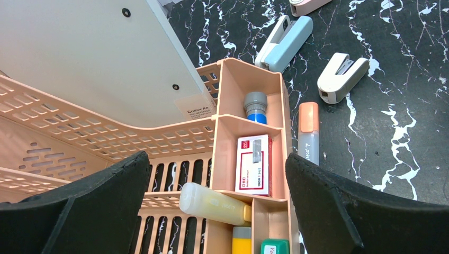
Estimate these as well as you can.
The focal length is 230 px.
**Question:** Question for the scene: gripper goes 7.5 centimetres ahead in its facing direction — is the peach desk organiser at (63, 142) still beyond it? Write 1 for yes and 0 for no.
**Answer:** 1

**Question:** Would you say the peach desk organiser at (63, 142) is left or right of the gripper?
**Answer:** Left.

